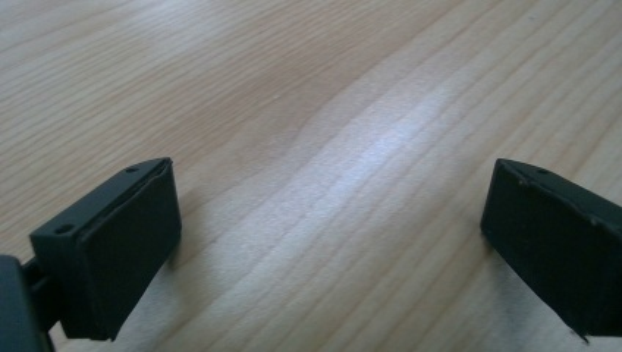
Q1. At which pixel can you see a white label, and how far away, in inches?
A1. not in view

